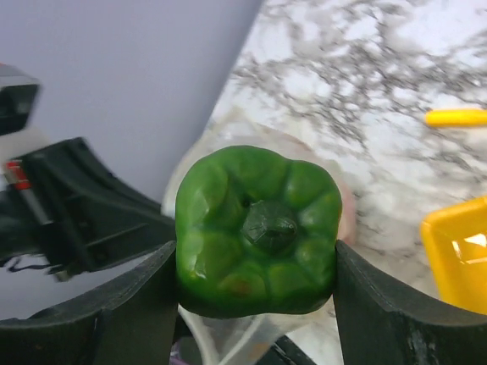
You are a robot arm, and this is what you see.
<question>Ignore everything else; how wide is the green pepper (m)? Tell me briefly.</question>
<answer>It measures about 0.059 m.</answer>
